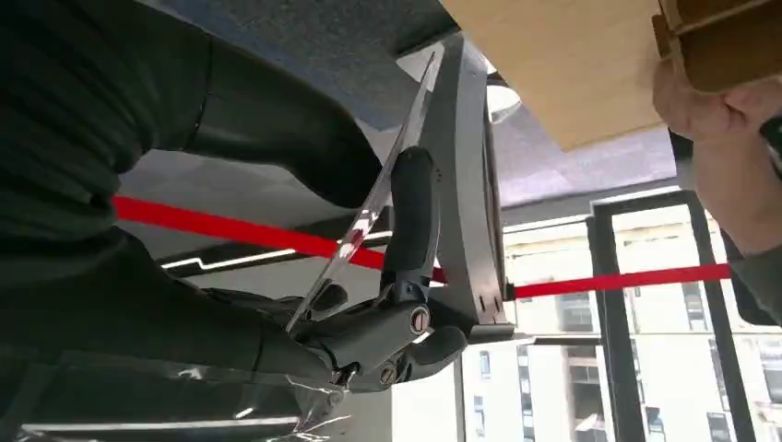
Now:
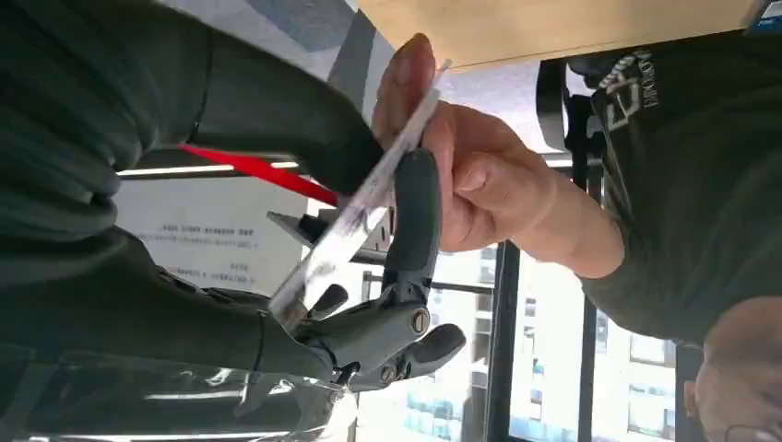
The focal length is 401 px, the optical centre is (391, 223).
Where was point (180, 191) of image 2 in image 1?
[265, 277]
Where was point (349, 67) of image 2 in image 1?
[435, 142]
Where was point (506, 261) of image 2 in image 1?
[608, 306]
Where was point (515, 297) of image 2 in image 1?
[627, 345]
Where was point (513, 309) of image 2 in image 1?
[629, 361]
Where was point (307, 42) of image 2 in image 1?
[379, 123]
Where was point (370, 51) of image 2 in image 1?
[454, 122]
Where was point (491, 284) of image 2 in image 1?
[597, 334]
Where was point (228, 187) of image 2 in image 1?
[310, 267]
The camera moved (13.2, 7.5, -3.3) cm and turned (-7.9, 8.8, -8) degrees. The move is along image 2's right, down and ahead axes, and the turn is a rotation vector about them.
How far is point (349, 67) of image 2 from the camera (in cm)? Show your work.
Match in image 1: (435, 142)
Lens distortion: small
Corrected for the turn = (435, 142) rotated by (7.9, -8.8, 8) degrees = (389, 86)
Shift in x = 389 - 349 = 40 px
Pixels from centre = 389 - 391 = -2 px
Depth = (focal length * move right - pixels from centre * move ahead) / shift = (401 * 13.2 - (-2) * (-3.3)) / 40 = (5293.2 - 6.6) / 40 = 5286.6 / 40 = 132.2 cm
